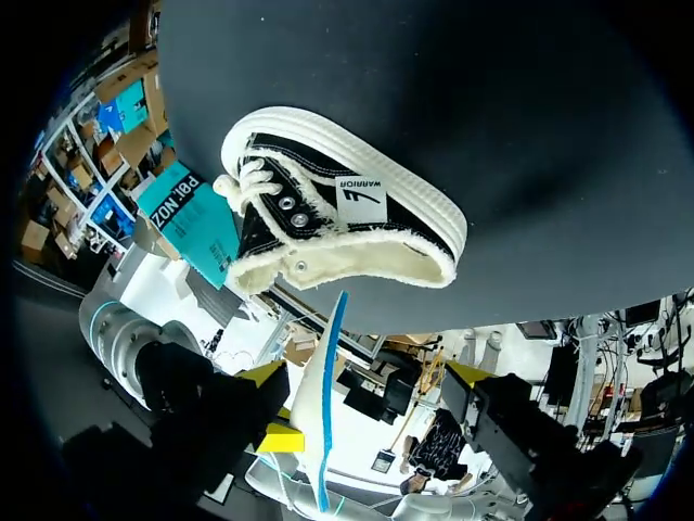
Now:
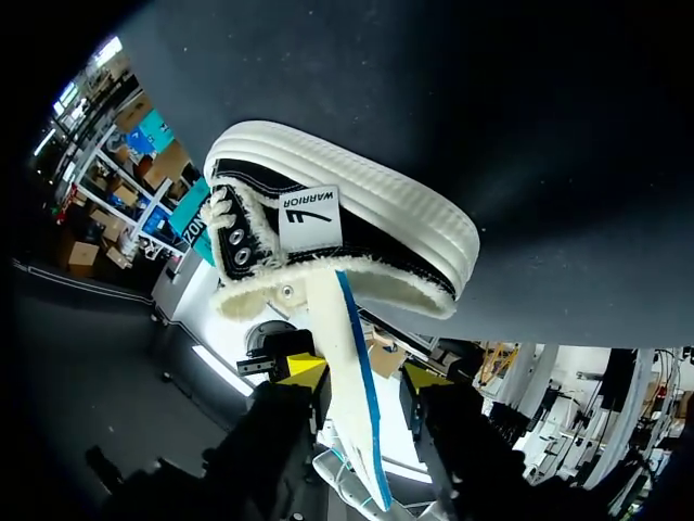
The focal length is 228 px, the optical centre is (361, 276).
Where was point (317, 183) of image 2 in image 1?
[365, 173]
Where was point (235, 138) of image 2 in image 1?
[276, 118]
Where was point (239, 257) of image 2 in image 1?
[295, 221]
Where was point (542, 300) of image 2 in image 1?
[507, 279]
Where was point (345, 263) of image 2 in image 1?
[393, 234]
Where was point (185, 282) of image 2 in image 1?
[126, 281]
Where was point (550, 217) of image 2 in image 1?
[520, 216]
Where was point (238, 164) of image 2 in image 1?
[281, 141]
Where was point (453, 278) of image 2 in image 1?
[455, 254]
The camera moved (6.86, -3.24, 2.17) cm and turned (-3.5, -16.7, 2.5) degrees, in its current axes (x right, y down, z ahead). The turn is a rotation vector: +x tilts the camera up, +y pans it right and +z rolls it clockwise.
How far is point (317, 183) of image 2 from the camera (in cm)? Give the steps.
Same point in image 1: (365, 173)
Lens distortion: too large to triangulate
Estimated depth ≈ 12.1 cm
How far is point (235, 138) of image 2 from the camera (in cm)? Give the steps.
Same point in image 1: (276, 118)
Lens distortion: too large to triangulate
Estimated depth ≈ 13.3 cm
